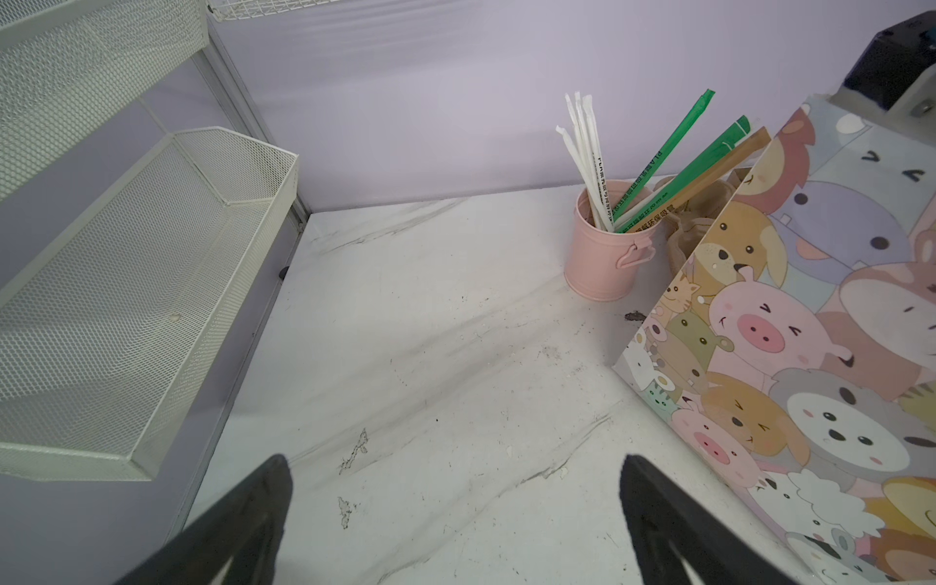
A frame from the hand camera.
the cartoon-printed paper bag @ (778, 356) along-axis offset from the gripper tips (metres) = 0.099
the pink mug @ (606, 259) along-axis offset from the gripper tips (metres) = 0.297
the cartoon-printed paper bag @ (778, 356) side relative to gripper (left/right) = right
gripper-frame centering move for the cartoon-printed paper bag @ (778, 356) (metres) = right 0.199; down 0.038
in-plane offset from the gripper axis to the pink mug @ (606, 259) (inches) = right 7.0; down 2.2
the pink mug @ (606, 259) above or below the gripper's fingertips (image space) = above
